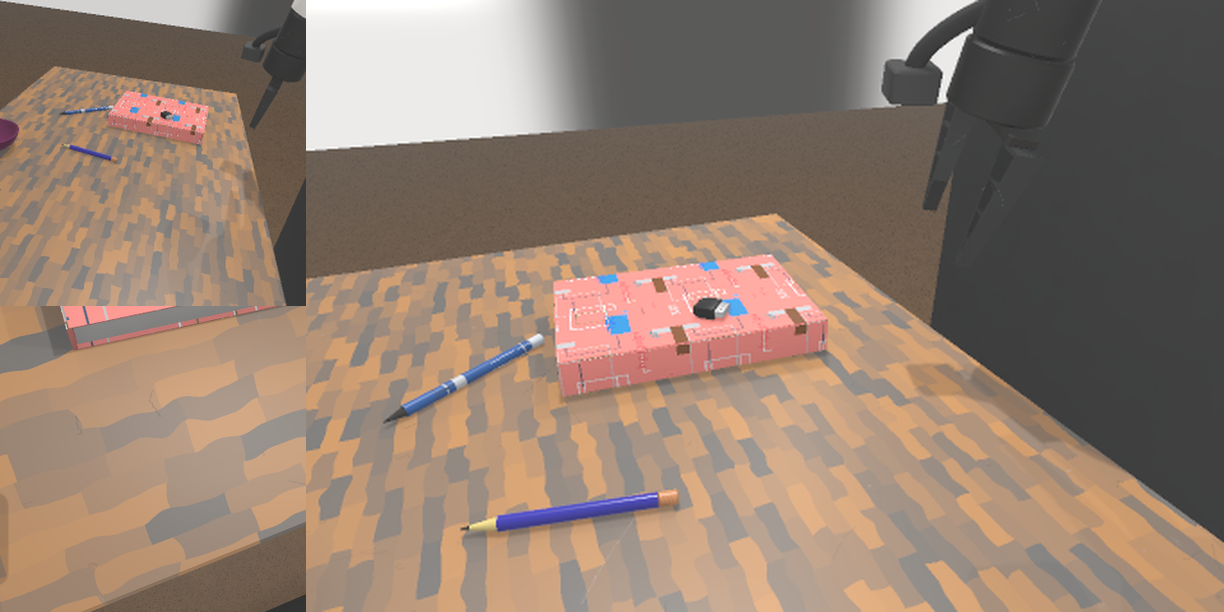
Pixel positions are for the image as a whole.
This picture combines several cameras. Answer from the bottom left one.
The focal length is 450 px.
* **sensor-to-spot at pixel [234, 607] distance:** 87.0 centimetres
* **the spot at pixel [32, 351] distance from viewpoint:** 19.4 centimetres
* **spatial distance the spot at pixel [234, 607] to the spot at pixel [28, 400]:** 77.6 centimetres
* **range to the spot at pixel [60, 447]:** 19.4 centimetres
* **the spot at pixel [111, 599] observed depth:** 19.3 centimetres
